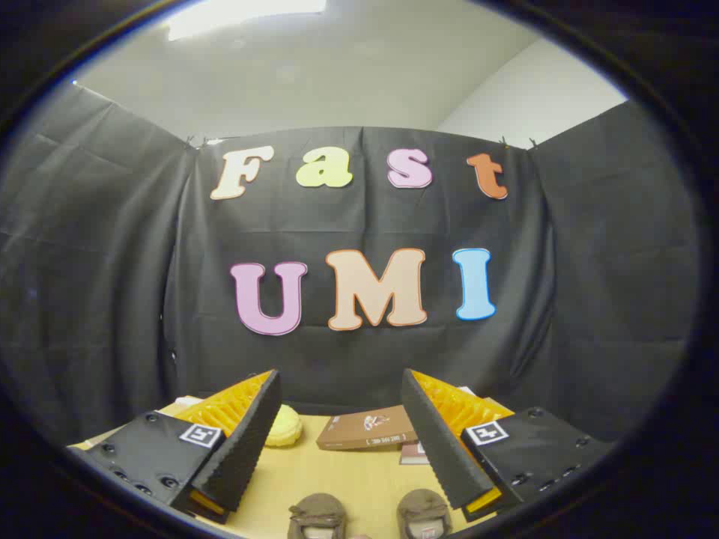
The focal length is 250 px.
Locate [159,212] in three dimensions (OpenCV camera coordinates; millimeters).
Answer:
(-860, -297, 779)

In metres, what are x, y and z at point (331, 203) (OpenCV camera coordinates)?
(-0.108, -0.298, 0.926)

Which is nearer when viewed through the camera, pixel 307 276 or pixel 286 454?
pixel 286 454

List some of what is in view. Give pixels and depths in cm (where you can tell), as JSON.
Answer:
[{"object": "flat brown box", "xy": [366, 428], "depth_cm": 49.6}, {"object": "light wooden table", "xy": [328, 471]}]

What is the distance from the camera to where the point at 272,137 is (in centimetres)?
101.0

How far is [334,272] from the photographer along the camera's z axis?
0.871m

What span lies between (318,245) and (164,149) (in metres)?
0.977

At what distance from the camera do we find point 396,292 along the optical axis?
857 millimetres

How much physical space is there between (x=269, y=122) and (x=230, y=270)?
116.5 cm

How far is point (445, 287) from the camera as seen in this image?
0.859 meters

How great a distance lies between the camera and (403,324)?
83.9 centimetres

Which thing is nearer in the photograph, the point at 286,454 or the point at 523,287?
the point at 286,454

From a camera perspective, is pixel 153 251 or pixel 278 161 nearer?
pixel 153 251

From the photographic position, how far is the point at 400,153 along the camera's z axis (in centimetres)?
95.5

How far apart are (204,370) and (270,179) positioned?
97.9 centimetres

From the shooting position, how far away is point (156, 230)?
0.761 m

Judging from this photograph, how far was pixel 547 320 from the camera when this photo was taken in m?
0.796

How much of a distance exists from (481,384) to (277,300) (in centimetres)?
87.1
